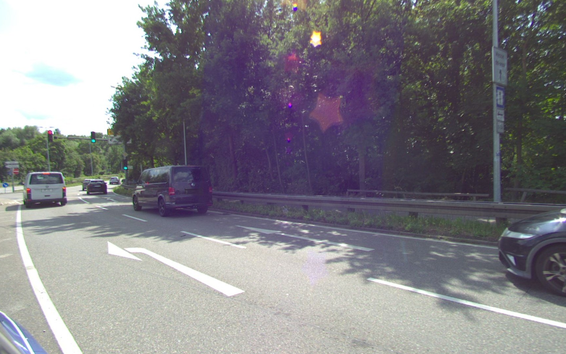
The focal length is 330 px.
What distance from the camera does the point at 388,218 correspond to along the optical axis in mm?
8880

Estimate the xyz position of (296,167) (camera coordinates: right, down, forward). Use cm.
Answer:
(80, -55, 1981)

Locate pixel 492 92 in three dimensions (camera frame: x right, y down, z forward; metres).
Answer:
(6.79, -2.66, 10.65)

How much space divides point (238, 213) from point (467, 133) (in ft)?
29.5

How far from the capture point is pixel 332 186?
17.2 metres

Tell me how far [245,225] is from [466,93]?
999cm

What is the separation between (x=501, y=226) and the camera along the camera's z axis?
23.7 ft

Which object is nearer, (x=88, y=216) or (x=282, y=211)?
(x=282, y=211)

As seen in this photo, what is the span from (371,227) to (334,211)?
350 centimetres

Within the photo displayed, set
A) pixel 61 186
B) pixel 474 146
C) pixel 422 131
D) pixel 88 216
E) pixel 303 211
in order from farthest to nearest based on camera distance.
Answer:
pixel 61 186
pixel 422 131
pixel 88 216
pixel 474 146
pixel 303 211

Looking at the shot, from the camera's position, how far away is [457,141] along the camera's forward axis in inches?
526

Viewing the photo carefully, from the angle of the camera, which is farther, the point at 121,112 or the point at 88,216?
the point at 121,112

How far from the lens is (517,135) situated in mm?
11021

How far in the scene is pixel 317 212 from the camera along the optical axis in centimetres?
1111

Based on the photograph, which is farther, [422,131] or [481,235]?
[422,131]

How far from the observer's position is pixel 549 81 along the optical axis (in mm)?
11100

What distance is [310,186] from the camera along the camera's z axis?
18.3 m

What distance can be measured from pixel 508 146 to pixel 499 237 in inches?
292

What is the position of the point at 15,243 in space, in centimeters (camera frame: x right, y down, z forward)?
(-643, 154, 792)

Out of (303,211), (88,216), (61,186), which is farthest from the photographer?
(61,186)

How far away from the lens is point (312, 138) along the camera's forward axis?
1978 cm

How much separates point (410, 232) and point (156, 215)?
33.4ft

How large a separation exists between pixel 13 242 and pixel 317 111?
46.3 feet
